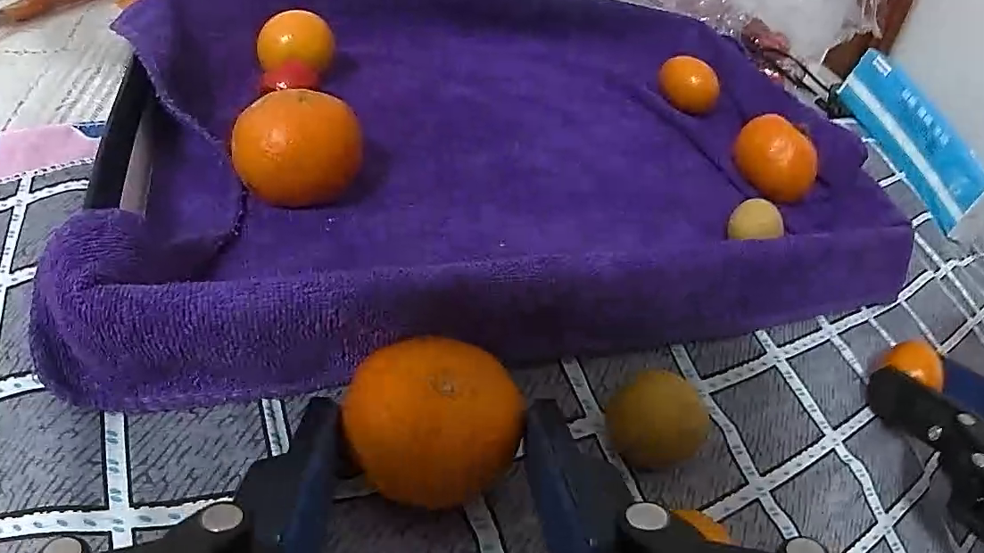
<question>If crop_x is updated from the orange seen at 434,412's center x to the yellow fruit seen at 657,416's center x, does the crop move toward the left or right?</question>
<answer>right</answer>
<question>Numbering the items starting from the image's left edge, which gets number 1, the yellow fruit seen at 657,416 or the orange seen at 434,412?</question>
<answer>the orange</answer>
